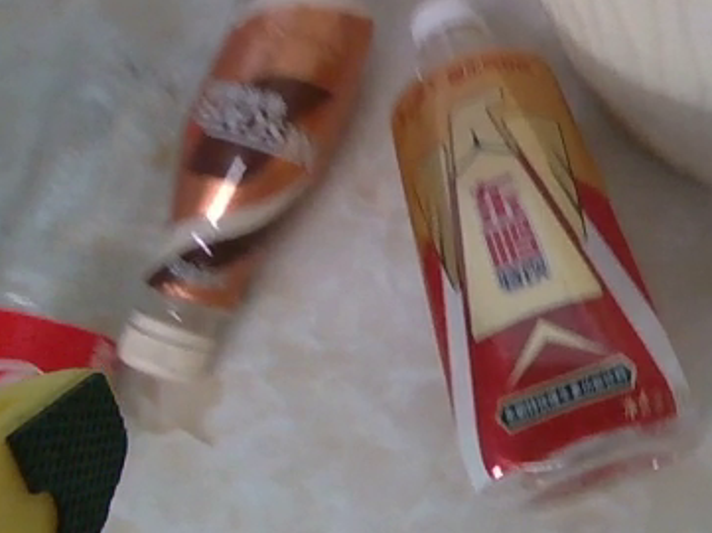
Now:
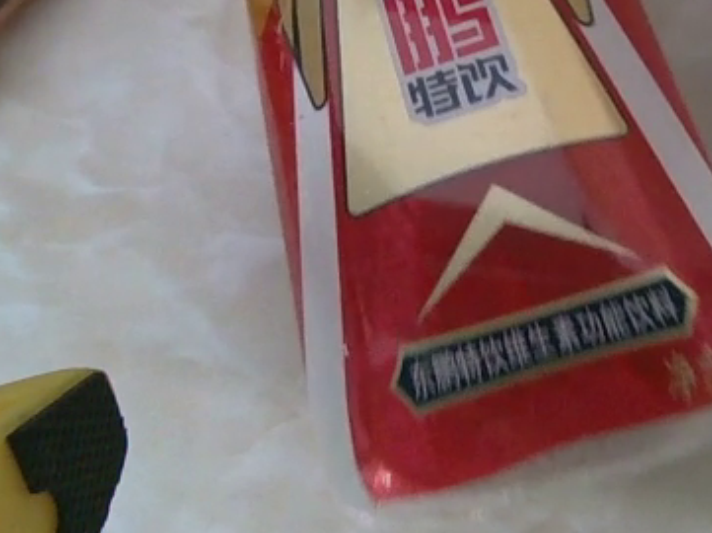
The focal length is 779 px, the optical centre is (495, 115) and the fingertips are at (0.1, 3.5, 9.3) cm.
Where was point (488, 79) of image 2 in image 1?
[535, 271]
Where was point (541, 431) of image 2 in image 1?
[566, 437]
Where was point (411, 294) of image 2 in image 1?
[503, 375]
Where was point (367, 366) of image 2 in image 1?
[485, 412]
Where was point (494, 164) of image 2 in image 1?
[540, 312]
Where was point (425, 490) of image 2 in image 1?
[516, 469]
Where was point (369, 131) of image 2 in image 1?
[481, 298]
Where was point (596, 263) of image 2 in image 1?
[588, 355]
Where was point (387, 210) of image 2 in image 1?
[490, 336]
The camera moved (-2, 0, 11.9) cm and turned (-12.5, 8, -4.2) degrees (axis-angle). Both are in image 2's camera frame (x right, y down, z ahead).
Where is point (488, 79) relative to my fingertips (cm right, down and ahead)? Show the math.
In image 1: (535, 271)
Lens distortion: small
With the camera's turn undone = (535, 271) rotated by (12.5, -8, 4.2) degrees = (421, 98)
Parallax in x = 421 - 488 = -67 px
Pixels from centre = 421 - 495 = -74 px
Depth = (focal length · move right - pixels from centre · move ahead) / parallax = (779 · (-2) - (-74) · 11.9) / (-67) = (-1558 - (-880.6)) / (-67) = -677.4 / (-67) = 10.1 cm
Right of the camera = (x - centre x) · depth / focal length = (488 - 495) · 10.1 / 779 = -0.1 cm
Down from the camera = (y - centre y) · depth / focal length = (79 - 115) · 10.1 / 779 = -0.5 cm
Offset = (right, down, depth) - fingertips = (-0.1, -0.5, 10.1) - (0.1, 3.5, 9.3) = (-0.2, -4.0, 0.8) cm
Between the fingers? no
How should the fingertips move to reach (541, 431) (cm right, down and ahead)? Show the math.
In image 1: (566, 437)
Lens distortion: small
With the camera's turn undone = (566, 437) rotated by (12.5, -8, 4.2) degrees = (439, 252)
Parallax in y = 252 - 431 = -179 px
Pixels from centre = 252 - 115 = 137 px
Depth = (focal length · move down - pixels from centre · move ahead) / parallax = (779 · 0 - 137 · 11.9) / (-179) = (0 - 1630.3) / (-179) = -1630.3 / (-179) = 9.1 cm
Right of the camera = (x - centre x) · depth / focal length = (541 - 495) · 9.1 / 779 = 0.5 cm
Down from the camera = (y - centre y) · depth / focal length = (431 - 115) · 9.1 / 779 = 3.7 cm
Offset = (right, down, depth) - fingertips = (0.5, 3.7, 9.1) - (0.1, 3.5, 9.3) = (0.4, 0.2, -0.2) cm
Between the fingers? yes
